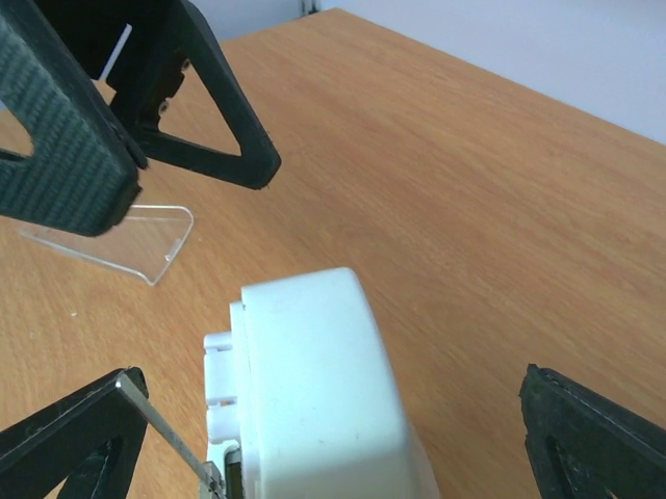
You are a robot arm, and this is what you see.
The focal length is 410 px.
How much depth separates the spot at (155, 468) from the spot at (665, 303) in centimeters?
7.4 cm
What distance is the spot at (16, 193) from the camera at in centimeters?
6.6 cm
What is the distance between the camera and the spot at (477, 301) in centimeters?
31.4 cm
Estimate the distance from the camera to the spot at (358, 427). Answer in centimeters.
6.5 cm
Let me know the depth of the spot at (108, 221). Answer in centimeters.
6.8 cm
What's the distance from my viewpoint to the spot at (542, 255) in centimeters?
34.5 cm
